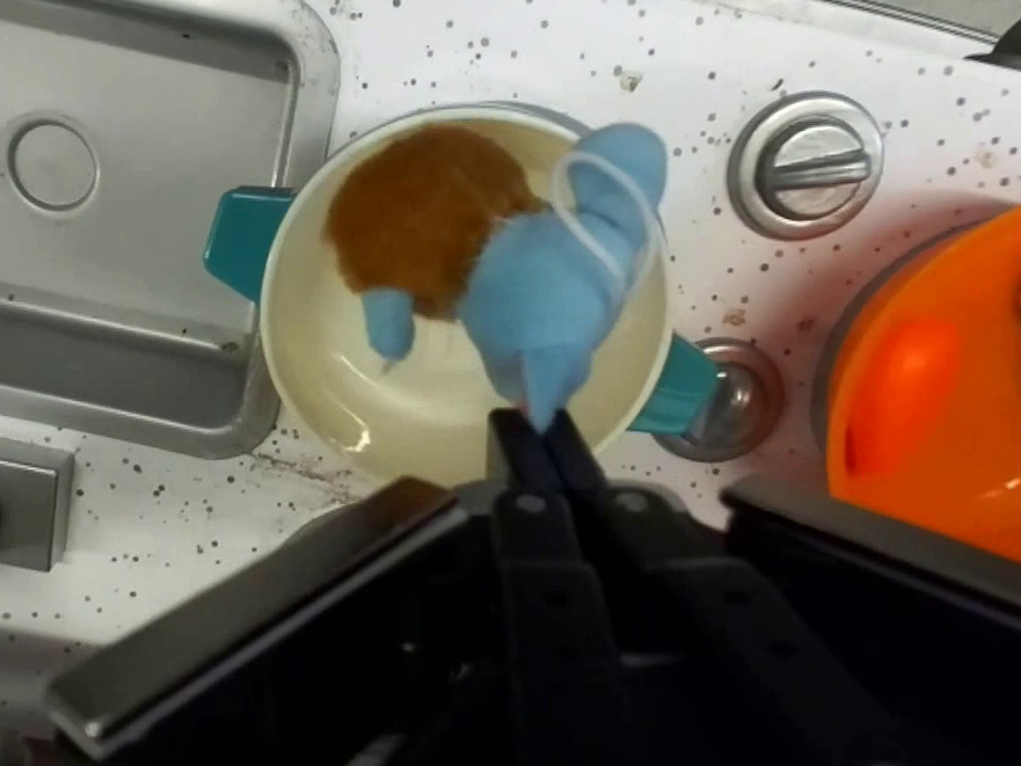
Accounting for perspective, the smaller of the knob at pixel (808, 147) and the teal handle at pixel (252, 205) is the teal handle.
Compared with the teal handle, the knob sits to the right in the photo.
